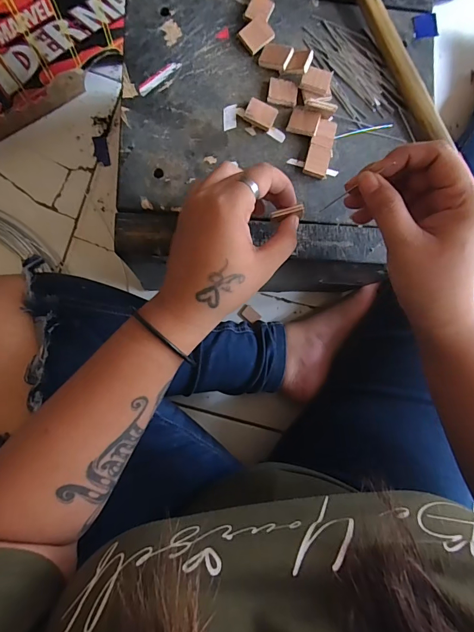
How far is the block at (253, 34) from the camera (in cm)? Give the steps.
Edge pixels: (243, 46), (268, 24)
Physical size ≈ 2.9 cm
Size in pixels = sqrt((268 - 243)^2 + (46 - 24)^2) = 33 px
Focal length ≈ 370 px
Distance = focal length * physical size / size in pixels = 370 * 2.9 / 33 = 32.5 cm
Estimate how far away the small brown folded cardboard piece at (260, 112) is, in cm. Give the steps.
Edge pixels: (246, 107), (274, 122)
Physical size ≈ 2.7 cm
Size in pixels = sqrt((274 - 246)^2 + (122 - 107)^2) = 32 px
Distance = focal length * physical size / size in pixels = 370 * 2.7 / 32 = 31.2 cm
